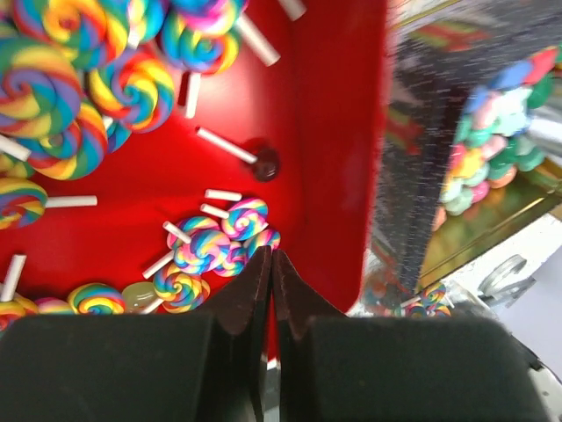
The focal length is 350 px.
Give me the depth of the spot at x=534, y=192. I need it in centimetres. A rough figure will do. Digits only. 28
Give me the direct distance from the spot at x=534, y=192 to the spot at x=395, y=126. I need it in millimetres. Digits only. 201
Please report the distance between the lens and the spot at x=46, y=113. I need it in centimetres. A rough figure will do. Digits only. 10
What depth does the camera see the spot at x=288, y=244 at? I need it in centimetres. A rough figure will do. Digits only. 22
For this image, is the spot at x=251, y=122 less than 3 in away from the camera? No
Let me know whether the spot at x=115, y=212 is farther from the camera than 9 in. No
